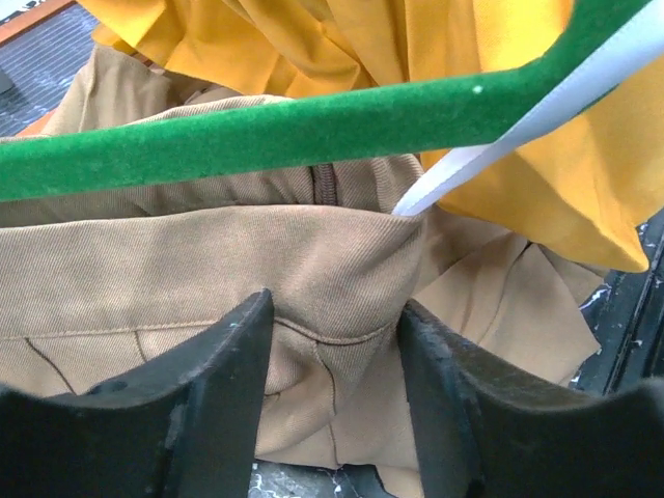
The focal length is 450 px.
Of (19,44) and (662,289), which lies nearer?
(662,289)

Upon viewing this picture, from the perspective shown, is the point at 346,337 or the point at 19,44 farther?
the point at 19,44

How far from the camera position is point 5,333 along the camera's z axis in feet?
0.527

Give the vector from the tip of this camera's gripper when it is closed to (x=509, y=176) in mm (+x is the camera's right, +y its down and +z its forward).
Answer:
(72, -48, 31)

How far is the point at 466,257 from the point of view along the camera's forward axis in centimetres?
28.4

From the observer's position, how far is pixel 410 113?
0.083 metres

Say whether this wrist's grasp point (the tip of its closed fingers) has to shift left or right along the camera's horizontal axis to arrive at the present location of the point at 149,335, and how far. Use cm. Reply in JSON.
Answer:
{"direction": "left", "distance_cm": 6.3}

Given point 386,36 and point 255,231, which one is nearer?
point 255,231

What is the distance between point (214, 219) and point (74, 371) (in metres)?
0.082

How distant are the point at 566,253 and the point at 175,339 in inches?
7.25

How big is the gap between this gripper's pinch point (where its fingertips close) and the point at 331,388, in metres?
0.029

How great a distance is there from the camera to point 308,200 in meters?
0.148

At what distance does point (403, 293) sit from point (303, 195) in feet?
0.147

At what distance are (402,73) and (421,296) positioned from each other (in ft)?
0.459

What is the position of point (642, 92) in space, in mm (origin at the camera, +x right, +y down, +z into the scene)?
(102, -51, 144)

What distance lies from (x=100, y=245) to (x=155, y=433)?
0.107 meters

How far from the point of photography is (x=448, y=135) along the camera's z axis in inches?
3.37

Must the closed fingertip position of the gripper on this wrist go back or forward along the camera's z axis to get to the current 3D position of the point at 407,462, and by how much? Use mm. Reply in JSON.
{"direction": "forward", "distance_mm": 83}

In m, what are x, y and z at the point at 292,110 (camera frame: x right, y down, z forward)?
(-0.007, -0.026, 0.084)

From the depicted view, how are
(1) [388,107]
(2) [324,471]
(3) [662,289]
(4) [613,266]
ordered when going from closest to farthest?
1. (1) [388,107]
2. (4) [613,266]
3. (2) [324,471]
4. (3) [662,289]

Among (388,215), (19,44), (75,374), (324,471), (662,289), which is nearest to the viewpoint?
(388,215)

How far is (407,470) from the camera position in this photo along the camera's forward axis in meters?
0.247

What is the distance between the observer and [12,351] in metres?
0.164

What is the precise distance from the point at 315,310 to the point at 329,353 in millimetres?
16

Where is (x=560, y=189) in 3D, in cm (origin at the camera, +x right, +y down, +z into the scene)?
(8.7, -2.3, 16.9)

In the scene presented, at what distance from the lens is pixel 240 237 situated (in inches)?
5.59

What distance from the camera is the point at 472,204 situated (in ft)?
0.729
